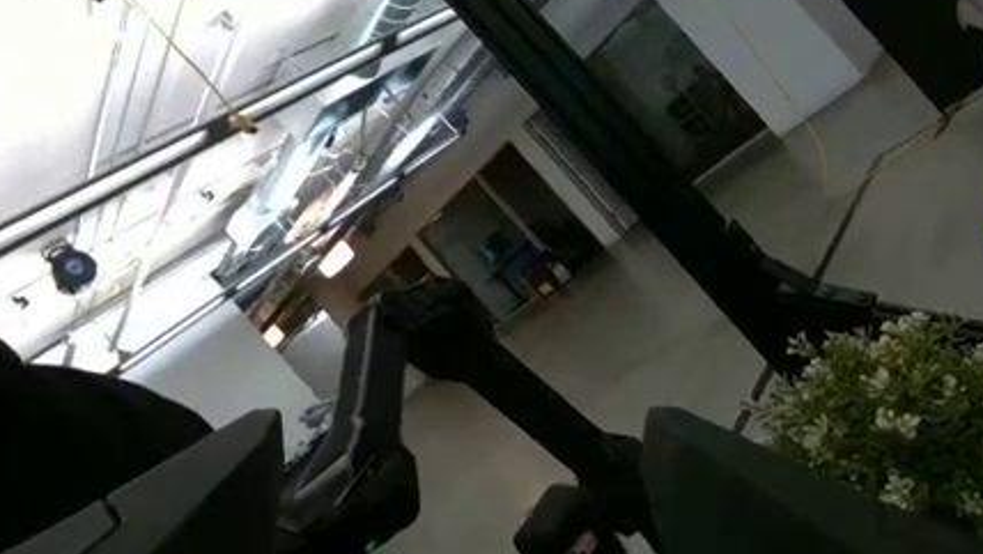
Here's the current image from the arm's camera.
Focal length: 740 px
fingers to the plant at (949, 424) forward along the gripper's pointing direction:
23.2 centimetres.
the plant at (949, 424) sideways correction:
Right: 27.2 centimetres.
